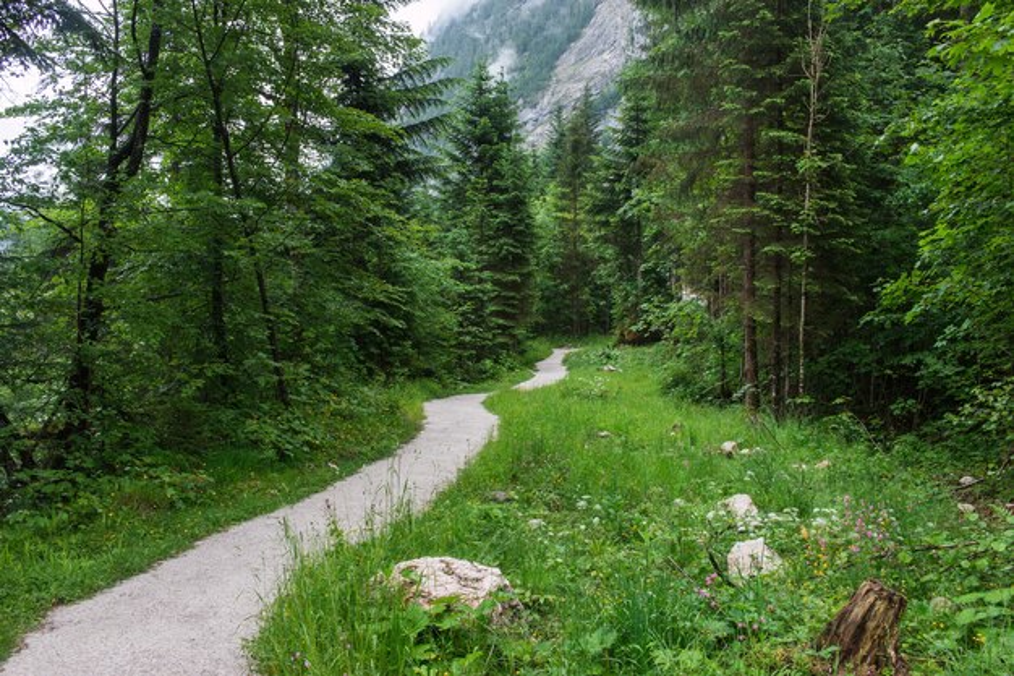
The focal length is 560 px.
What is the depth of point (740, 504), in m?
5.902
